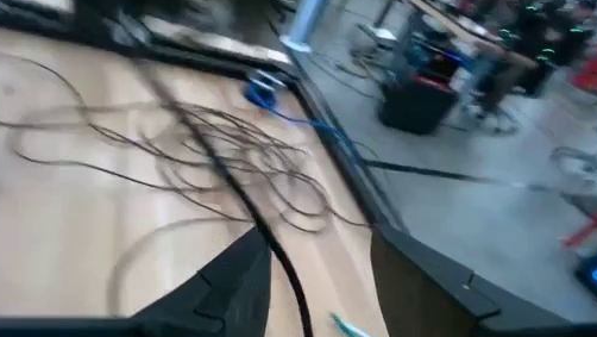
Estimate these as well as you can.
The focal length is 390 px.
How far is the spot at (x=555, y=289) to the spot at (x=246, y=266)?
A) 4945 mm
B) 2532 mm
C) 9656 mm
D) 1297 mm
B)
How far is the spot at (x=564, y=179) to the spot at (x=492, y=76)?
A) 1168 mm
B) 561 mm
A)
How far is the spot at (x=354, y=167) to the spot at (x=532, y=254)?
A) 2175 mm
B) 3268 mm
A)
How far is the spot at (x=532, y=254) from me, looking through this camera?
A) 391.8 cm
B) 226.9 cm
B)
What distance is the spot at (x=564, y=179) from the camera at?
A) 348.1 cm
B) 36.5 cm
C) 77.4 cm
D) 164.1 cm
A)
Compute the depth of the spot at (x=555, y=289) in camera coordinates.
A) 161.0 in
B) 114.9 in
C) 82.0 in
C)
